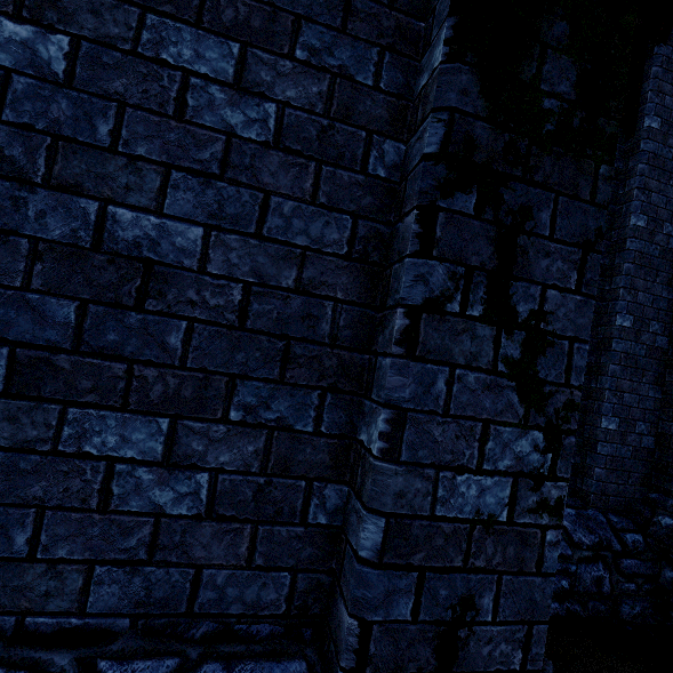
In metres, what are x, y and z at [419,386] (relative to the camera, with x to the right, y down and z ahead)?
(0.30, 0.18, 1.31)

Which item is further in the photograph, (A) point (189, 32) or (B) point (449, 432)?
(A) point (189, 32)

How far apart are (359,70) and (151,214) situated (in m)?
1.07

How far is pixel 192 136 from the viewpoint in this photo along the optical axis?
1442mm

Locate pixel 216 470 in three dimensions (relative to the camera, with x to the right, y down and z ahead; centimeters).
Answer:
(-47, 53, 143)

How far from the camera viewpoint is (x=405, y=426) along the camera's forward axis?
1.29 meters

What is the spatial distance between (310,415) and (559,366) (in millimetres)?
1016

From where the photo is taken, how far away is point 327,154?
1556 mm

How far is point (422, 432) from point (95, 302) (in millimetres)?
1283

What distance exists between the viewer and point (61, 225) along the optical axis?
1.34m

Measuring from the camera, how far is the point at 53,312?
4.33 feet

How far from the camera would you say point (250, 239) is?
1.48 meters

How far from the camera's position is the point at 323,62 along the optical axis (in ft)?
5.13

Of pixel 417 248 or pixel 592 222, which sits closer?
pixel 417 248

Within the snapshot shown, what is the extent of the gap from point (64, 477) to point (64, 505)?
10cm

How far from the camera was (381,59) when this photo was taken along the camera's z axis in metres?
1.62

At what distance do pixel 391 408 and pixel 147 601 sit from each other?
117 centimetres

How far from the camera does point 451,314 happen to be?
134 cm

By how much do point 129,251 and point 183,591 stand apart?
1.31 metres

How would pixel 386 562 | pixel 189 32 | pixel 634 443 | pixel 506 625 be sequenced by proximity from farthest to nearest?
pixel 634 443 > pixel 189 32 > pixel 506 625 > pixel 386 562

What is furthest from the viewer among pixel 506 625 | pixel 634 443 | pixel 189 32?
pixel 634 443

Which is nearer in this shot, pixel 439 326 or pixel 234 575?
pixel 439 326

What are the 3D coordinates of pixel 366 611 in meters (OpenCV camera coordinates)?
(0.10, 0.96, 1.25)
